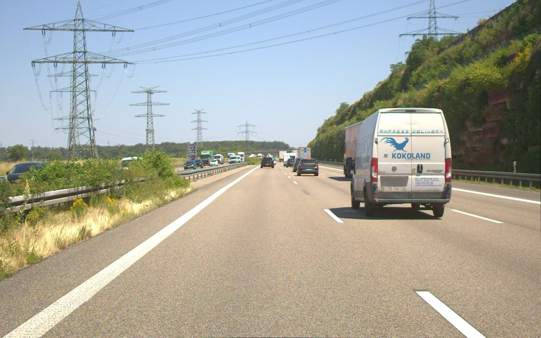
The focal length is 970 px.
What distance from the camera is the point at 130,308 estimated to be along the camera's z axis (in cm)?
956

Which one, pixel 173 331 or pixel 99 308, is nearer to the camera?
pixel 173 331

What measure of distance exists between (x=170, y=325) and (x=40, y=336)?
1173 mm

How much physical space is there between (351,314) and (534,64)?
183 feet

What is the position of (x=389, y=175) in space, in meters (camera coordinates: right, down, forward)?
(2.81, 0.23, 22.45)

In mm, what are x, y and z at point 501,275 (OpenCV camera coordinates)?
(2988, 1410, 12415)

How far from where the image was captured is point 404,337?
320 inches

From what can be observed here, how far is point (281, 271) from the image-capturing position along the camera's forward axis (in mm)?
12754

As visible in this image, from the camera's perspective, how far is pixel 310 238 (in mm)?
18025

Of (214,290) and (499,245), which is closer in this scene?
(214,290)

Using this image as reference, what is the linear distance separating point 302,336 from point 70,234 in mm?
9012

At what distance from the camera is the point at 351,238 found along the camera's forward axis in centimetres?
1800

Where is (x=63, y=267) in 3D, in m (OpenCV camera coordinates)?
(-2.77, 1.37, 13.03)

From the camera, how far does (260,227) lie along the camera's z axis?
20.8 metres

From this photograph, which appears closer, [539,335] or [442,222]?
[539,335]

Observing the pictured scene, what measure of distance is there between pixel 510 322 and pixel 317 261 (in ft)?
17.6

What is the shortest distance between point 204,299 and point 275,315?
1281 mm

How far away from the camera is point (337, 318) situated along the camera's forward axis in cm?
906

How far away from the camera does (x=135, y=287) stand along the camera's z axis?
11.1 m

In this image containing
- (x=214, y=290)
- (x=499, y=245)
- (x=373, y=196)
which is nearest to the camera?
(x=214, y=290)

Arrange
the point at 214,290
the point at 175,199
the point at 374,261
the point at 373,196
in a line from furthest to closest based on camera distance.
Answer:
the point at 175,199
the point at 373,196
the point at 374,261
the point at 214,290

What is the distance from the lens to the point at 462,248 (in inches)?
640

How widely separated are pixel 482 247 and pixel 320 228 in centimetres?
505
